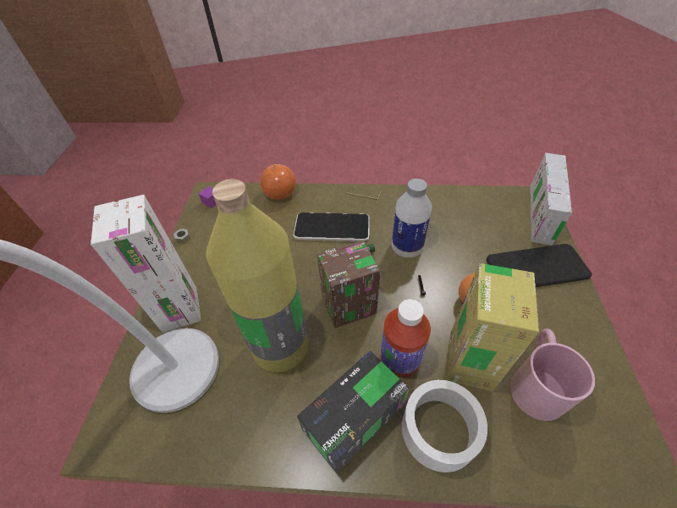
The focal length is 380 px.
Measured point to point, the box at pixel (x=549, y=200) and the phone at pixel (x=332, y=227) are 0.388 meters apart.
Looking through the camera, the phone at pixel (x=332, y=227) is about 0.729 meters away.
The camera's distance to the box at pixel (x=549, y=200) comes out to 0.648 meters.
Seen from the camera, point (x=131, y=465) lies at a depth of 0.481 meters.
Along the camera's viewing axis, the mug at pixel (x=555, y=375) is 0.525 meters out.
The camera's distance to point (x=294, y=354) comes out to 0.532 meters.
From the lens, point (x=145, y=273) is about 0.497 meters away.
In this image, the depth of point (x=450, y=455) is roughly 0.433 meters.
